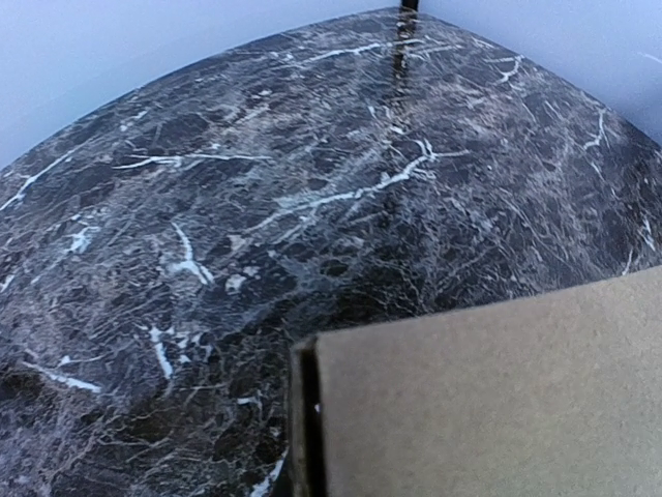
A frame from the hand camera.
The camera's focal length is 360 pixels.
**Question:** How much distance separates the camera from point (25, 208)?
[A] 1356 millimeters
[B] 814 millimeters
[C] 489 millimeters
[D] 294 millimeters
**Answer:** [D]

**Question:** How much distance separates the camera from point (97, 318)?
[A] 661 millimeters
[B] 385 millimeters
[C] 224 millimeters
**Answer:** [C]

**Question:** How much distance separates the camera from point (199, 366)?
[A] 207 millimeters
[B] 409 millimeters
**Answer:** [A]

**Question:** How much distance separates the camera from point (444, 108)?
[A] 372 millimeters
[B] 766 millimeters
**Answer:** [A]

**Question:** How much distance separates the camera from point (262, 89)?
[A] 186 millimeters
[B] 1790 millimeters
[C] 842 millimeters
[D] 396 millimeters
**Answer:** [D]

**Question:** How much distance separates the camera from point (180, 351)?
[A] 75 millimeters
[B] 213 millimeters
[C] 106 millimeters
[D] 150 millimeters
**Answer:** [B]

